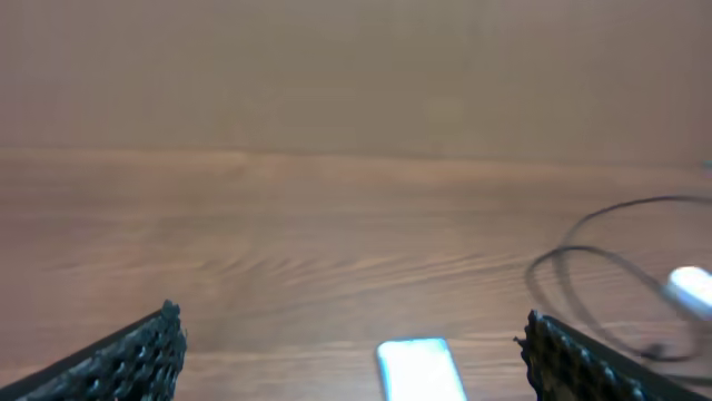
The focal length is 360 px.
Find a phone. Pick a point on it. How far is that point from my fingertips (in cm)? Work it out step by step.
Where the fingertips would meet: pixel (353, 329), depth ≈ 9.5 cm
Phone: pixel (418, 371), depth ≈ 37.4 cm
Forward = object depth − fingertip depth = 37.4 − 9.5 = 27.9 cm
Right of the fingertips ≈ 6.5 cm
Down from the fingertips ≈ 14.3 cm
Total distance = √(forward² + right² + down²) = √(27.9² + 6.5² + 14.3²) = 32.0 cm
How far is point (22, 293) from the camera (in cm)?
38.9
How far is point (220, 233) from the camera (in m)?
0.494
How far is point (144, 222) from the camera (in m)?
0.490
